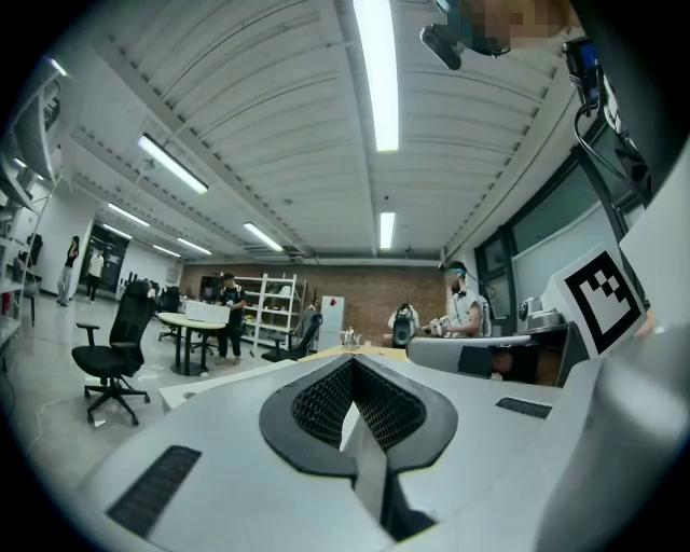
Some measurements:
1. Is the spot at pixel (318,235) in excess of 2 meters from the lens? Answer yes or no.
yes
2. Now find how far the spot at pixel (318,235) is from the spot at pixel (360,191). Tell me briefly.
About 1.82 meters apart.
3. Give me the depth of the spot at pixel (344,342). Tell me briefly.
1.63 meters.
